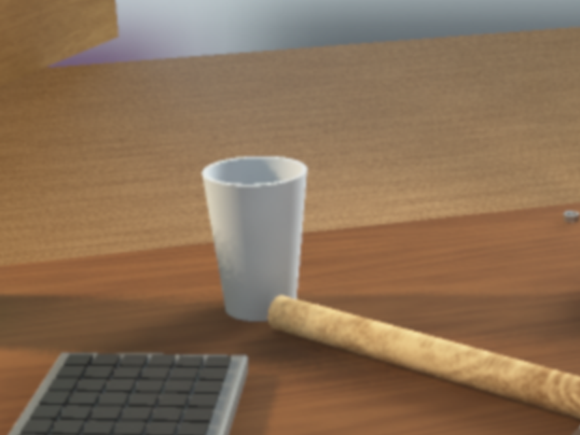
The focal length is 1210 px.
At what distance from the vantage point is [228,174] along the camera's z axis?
0.926m

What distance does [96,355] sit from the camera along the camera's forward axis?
822 millimetres

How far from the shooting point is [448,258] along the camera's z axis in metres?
1.021

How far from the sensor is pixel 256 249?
881 millimetres

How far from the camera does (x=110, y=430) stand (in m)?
0.714

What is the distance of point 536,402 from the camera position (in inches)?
29.55

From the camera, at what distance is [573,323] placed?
0.883 m

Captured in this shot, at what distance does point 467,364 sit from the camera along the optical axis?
77.8cm

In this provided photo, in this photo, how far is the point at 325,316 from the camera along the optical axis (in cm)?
85.0
